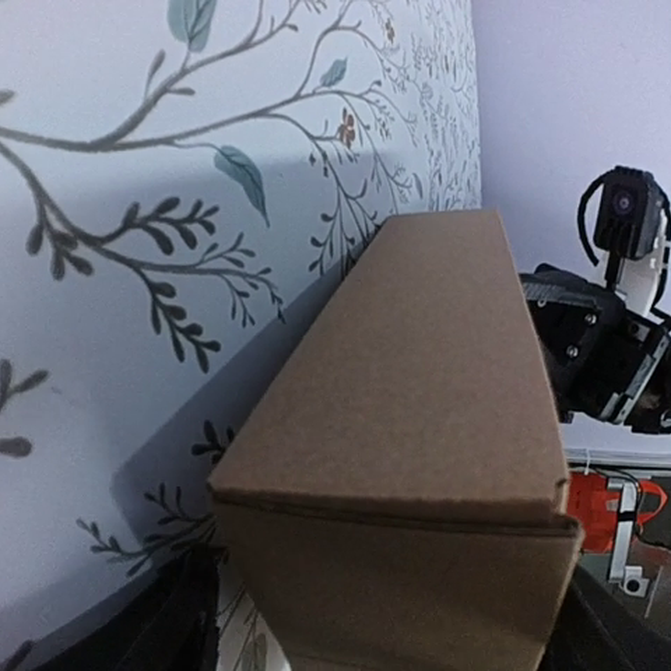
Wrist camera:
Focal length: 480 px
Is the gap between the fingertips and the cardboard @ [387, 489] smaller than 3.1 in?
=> yep
